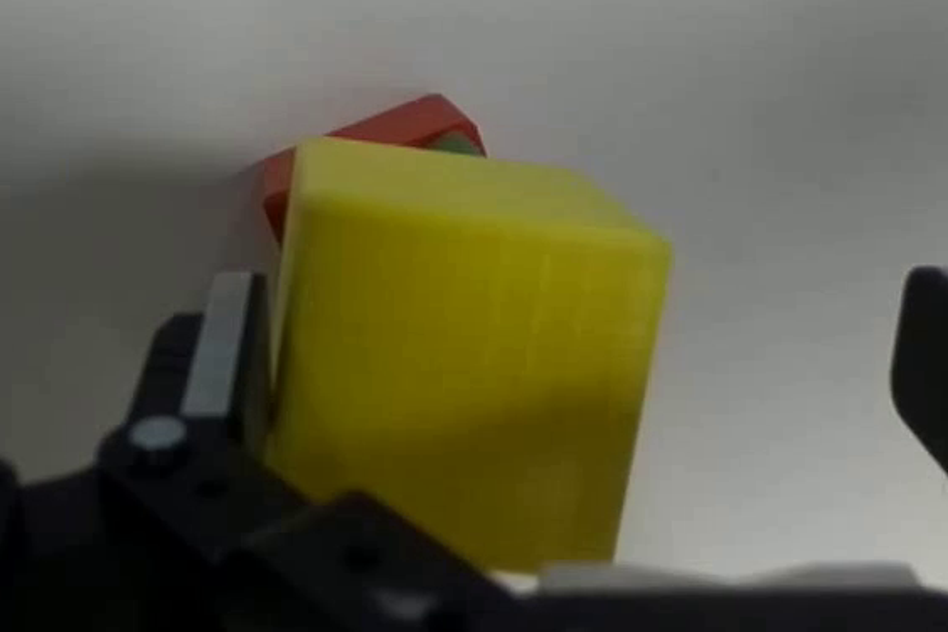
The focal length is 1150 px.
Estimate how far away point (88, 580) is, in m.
0.110
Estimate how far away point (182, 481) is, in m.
0.107
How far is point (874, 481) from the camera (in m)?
0.319
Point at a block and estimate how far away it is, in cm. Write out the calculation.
Position in the image: (470, 272)
Edge pixels: (275, 335), (645, 384)
Size in the image = √((645 - 275)² + (384 - 335)²) = 373 px
True size ≈ 4.8 cm
Distance = focal length · true size / size in the image = 1150 · 4.8 / 373 = 14.8 cm
